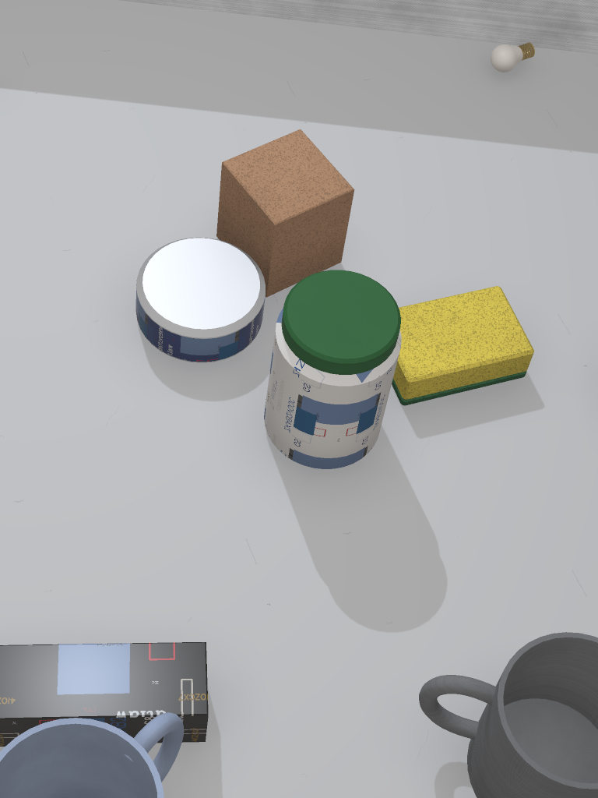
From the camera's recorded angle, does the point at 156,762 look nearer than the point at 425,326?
Yes

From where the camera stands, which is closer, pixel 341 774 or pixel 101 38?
pixel 341 774

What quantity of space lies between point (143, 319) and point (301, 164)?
0.482 ft

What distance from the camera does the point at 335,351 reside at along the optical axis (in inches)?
33.31

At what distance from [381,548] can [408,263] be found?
0.760ft

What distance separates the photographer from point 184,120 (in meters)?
1.102

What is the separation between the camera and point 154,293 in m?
0.961

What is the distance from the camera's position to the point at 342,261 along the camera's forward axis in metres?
1.038

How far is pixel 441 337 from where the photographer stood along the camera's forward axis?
3.182 feet

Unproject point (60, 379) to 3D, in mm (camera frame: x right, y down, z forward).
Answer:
(-154, -13, 958)

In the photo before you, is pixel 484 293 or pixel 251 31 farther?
pixel 251 31

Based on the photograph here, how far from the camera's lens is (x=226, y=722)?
83.5 cm

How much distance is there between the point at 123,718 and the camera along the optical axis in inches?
31.16

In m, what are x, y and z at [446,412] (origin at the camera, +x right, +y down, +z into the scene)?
(0.097, 0.009, 0.972)

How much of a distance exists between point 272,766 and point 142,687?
0.287ft

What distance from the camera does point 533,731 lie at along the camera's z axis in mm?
845

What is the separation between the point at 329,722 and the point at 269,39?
56.7 centimetres
